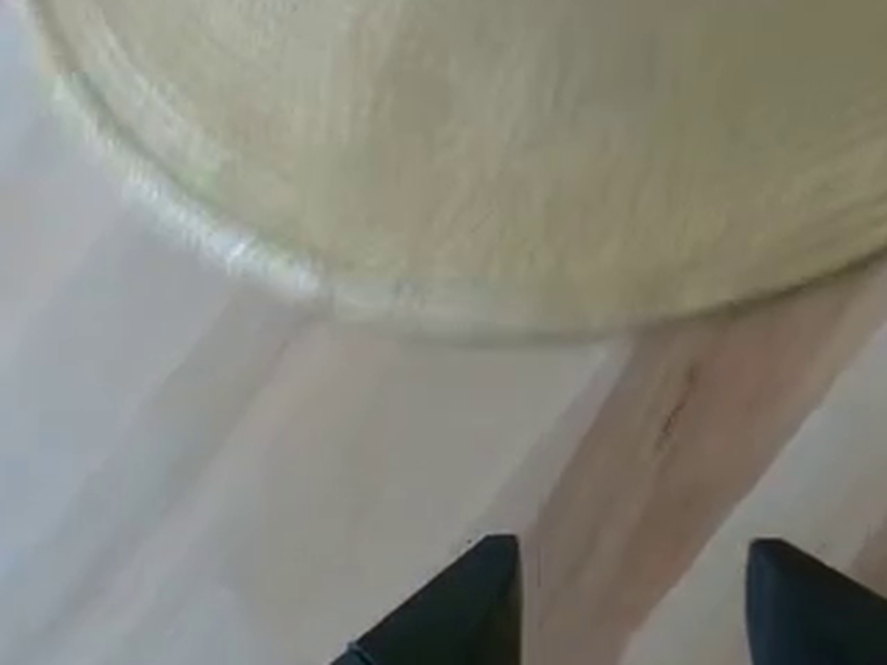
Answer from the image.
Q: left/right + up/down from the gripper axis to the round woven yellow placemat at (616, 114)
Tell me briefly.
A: It's 0.2 centimeters right and 5.3 centimeters up.
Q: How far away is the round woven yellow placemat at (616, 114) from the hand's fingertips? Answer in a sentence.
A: The round woven yellow placemat at (616, 114) is located 14.2 centimeters from the end effector's fingertips.
